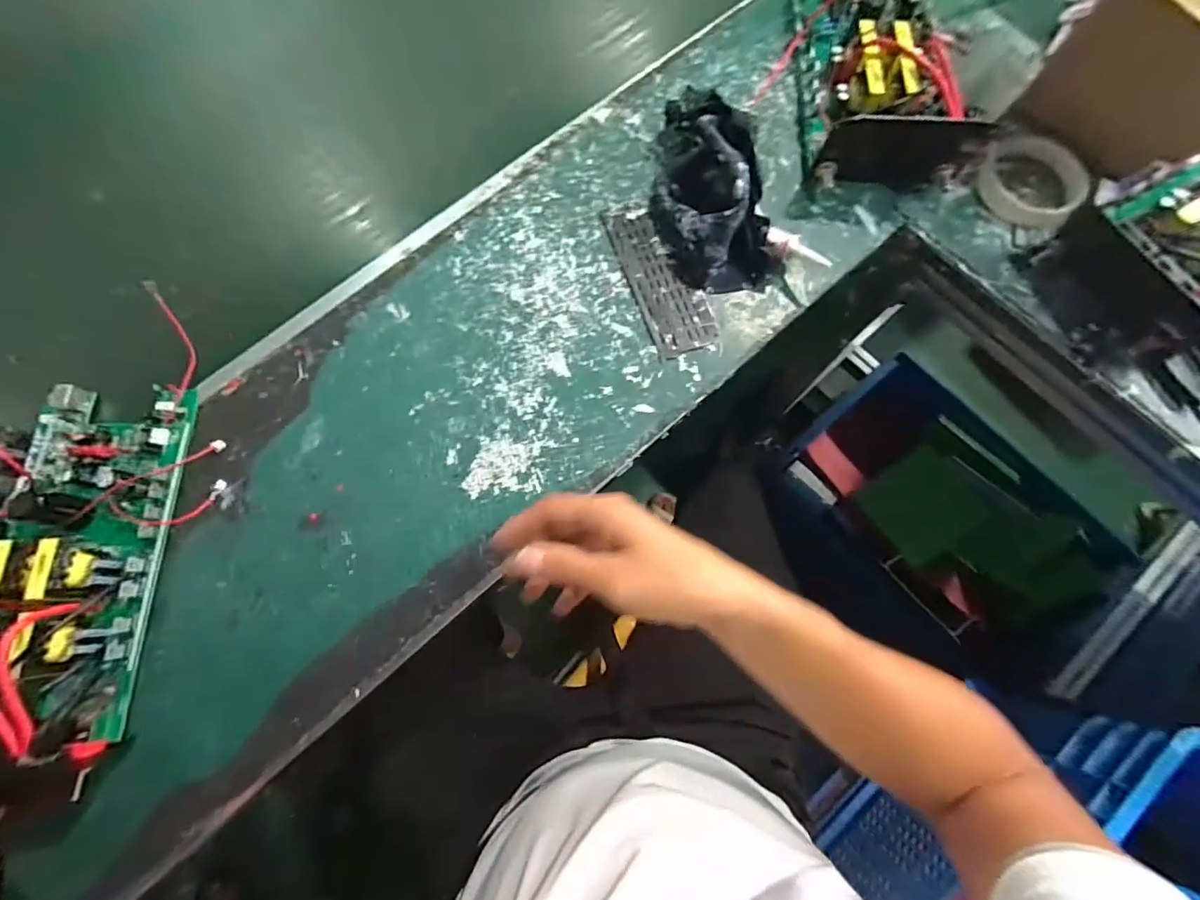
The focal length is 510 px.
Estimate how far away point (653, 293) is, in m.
0.45
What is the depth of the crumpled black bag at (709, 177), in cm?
44.0
